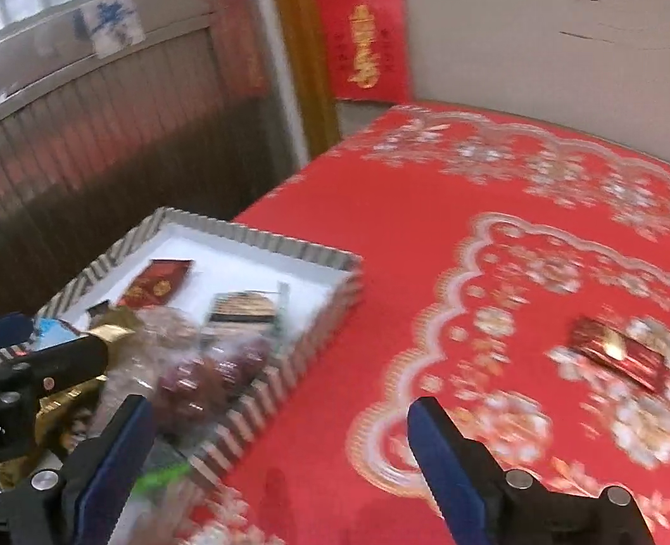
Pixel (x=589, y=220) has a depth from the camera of 341 mm.
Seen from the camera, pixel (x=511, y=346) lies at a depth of 245 mm.
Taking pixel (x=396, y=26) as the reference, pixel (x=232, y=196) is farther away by 109 mm.
